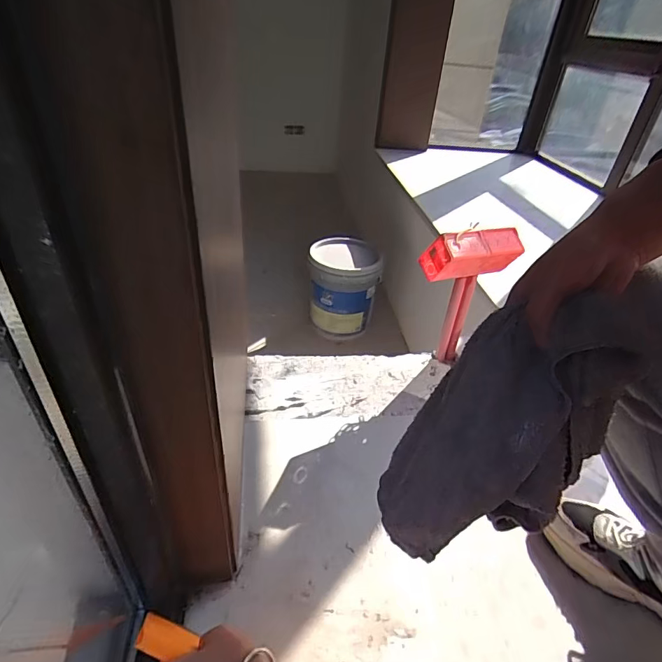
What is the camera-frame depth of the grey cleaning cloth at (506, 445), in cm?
35.3
